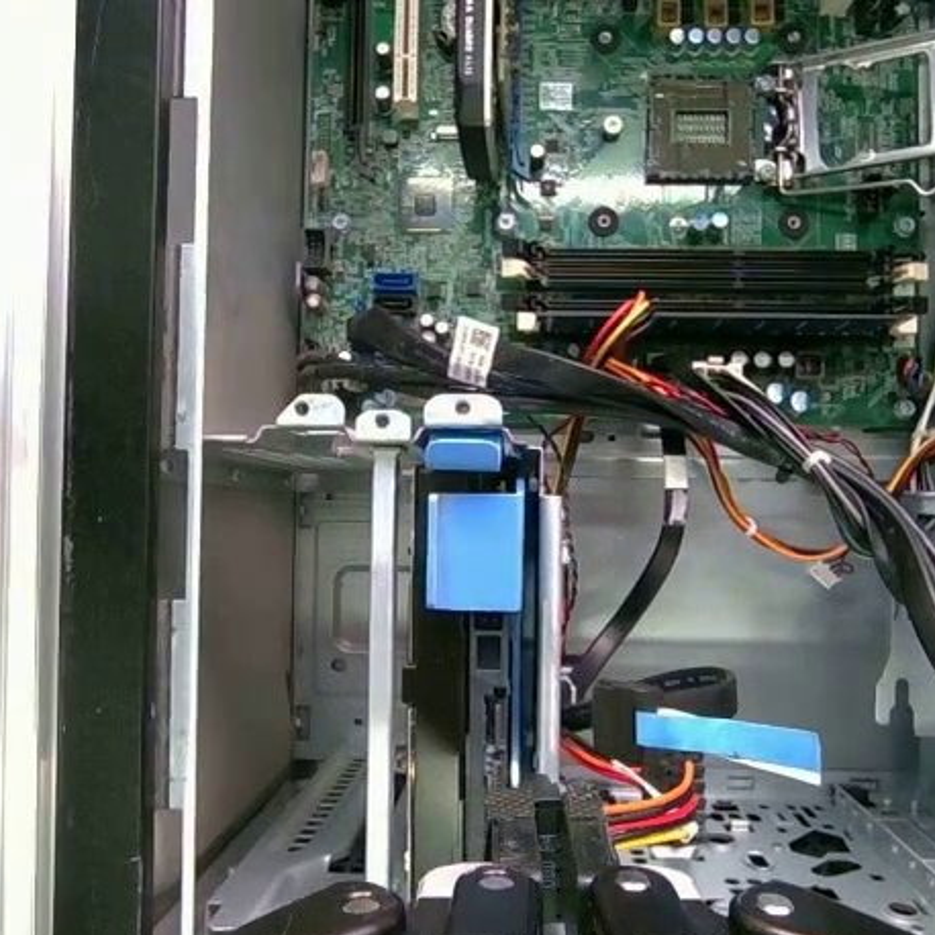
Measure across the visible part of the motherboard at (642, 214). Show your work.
Actual span ≈ 24.3 cm
Edges: (307, 214), (921, 214)
Span in the image = 921 − 307 = 614 px
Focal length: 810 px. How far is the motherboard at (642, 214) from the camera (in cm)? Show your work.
Depth = focal length × actual span ÷ span in the image = 810 × 24.3 ÷ 614 = 32.1 cm
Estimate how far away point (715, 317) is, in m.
0.294
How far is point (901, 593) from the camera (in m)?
0.236
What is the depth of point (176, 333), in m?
0.172
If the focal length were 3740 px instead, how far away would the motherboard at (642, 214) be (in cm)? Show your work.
Depth = focal length × actual span ÷ span in the image = 3740 × 24.3 ÷ 614 = 148.0 cm
